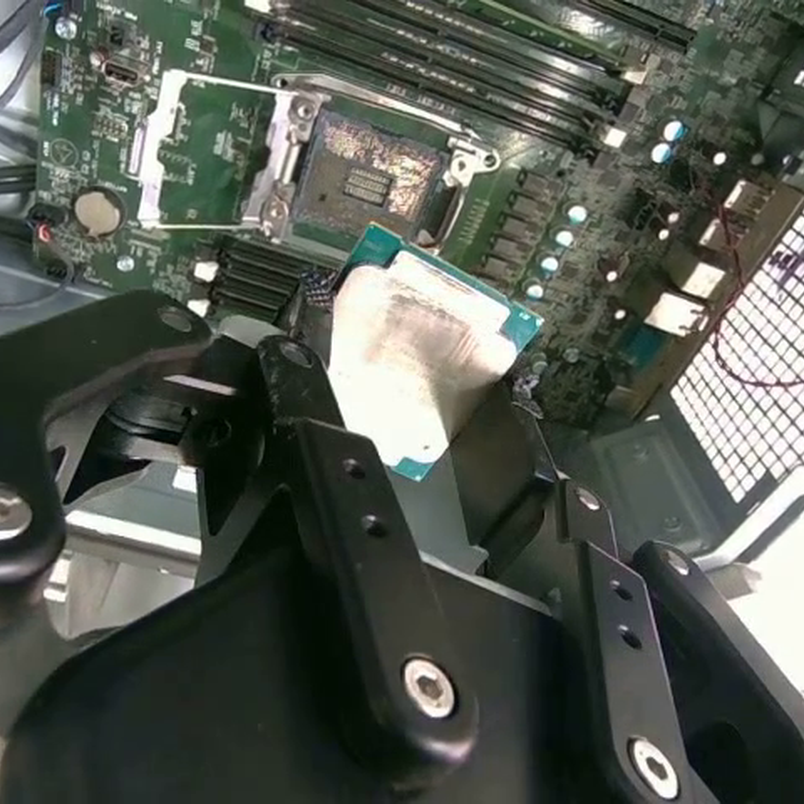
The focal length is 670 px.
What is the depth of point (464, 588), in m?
0.085
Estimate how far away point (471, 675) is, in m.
0.073
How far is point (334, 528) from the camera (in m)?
0.075
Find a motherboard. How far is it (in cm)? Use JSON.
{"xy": [550, 143], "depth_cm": 28.3}
